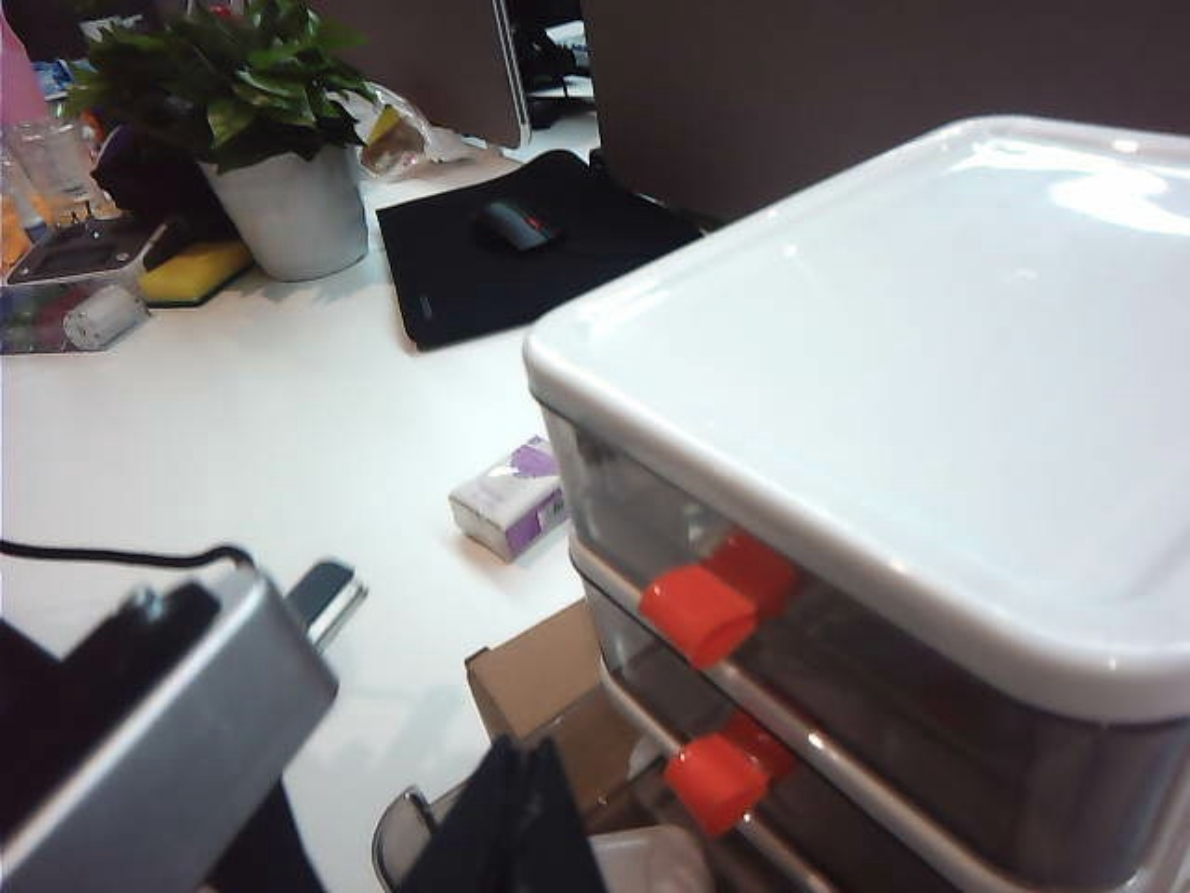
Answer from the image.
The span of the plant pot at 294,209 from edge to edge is 5.1in.
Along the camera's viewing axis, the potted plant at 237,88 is 29.7in out.
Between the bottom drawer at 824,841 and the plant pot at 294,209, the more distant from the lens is the plant pot.
